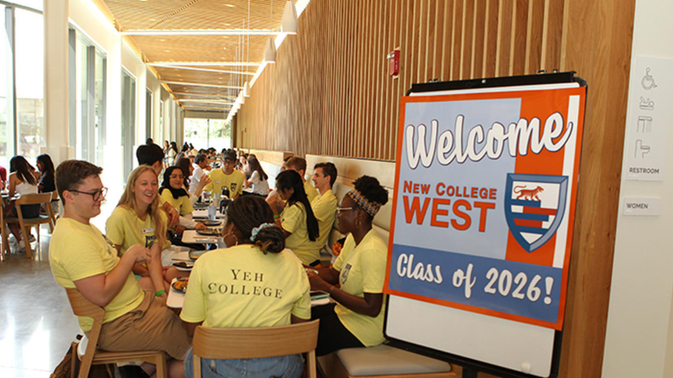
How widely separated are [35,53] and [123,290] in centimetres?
854

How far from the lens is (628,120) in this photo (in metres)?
2.07

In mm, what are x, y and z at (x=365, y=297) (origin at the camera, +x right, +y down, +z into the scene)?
(148, 552, 2509)

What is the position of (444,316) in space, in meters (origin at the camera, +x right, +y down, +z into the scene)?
(0.45, 0.53, 2.05)

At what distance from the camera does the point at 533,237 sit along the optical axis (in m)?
1.84

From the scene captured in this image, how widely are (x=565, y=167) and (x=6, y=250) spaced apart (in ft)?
24.4

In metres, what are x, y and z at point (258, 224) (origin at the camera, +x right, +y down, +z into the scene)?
(-0.36, 0.16, 2.26)

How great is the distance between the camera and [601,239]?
2.11 meters

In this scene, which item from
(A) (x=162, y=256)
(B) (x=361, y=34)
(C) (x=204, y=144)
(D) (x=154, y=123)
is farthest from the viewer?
(C) (x=204, y=144)

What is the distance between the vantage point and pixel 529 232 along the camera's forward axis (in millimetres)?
1844

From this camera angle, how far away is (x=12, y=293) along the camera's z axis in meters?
5.03

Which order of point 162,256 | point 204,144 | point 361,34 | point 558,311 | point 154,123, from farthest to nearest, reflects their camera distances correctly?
1. point 204,144
2. point 154,123
3. point 361,34
4. point 162,256
5. point 558,311

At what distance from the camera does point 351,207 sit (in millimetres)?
2832

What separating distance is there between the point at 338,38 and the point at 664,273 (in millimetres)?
5465

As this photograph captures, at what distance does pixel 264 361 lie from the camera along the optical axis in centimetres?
211

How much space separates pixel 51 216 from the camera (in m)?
7.02

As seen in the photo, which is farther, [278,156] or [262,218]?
[278,156]

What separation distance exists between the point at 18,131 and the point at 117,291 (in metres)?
8.33

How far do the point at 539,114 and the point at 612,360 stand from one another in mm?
1160

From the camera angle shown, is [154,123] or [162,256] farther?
[154,123]

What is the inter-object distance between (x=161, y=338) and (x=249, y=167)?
6807 millimetres

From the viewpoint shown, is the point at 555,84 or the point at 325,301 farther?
the point at 325,301

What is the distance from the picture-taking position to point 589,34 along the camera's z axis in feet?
6.78
